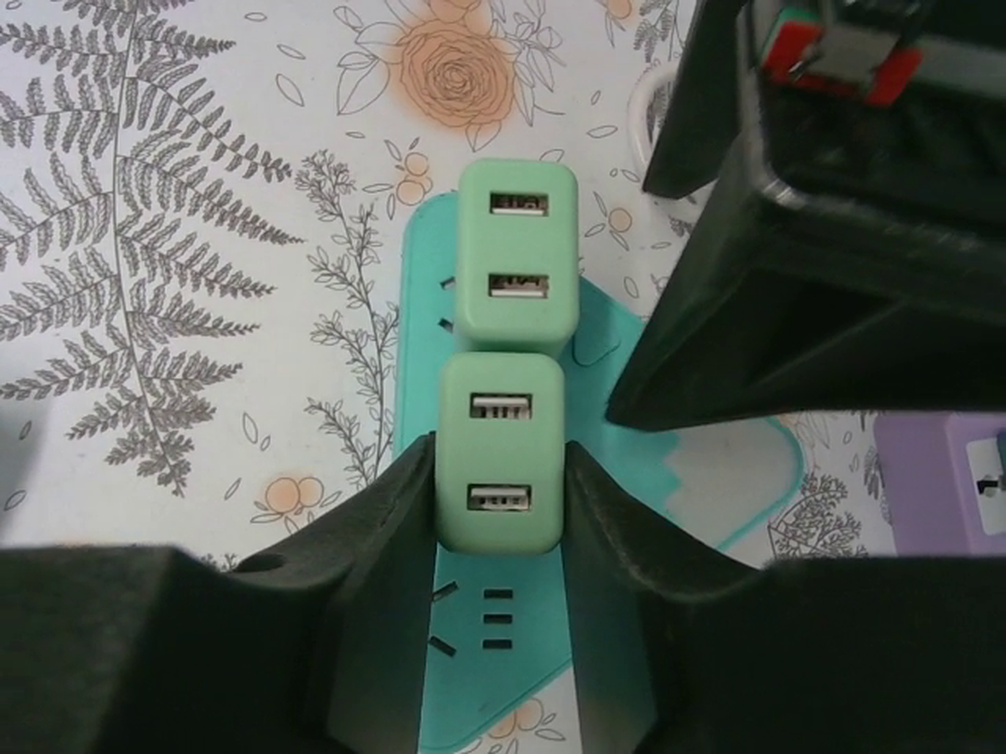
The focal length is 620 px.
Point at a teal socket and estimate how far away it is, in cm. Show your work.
Position in the image: (500, 432)
Edge pixels: (499, 352), (499, 553)
Size in the image = 553 - 352 = 201 px
True size ≈ 4.0 cm
Distance = focal length · true size / size in the image = 620 · 4.0 / 201 = 12.3 cm
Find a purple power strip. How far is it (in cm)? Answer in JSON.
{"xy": [937, 456], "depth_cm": 22.6}
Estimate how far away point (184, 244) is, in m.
0.184
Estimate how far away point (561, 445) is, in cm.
12.4
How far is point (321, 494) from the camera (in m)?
0.185
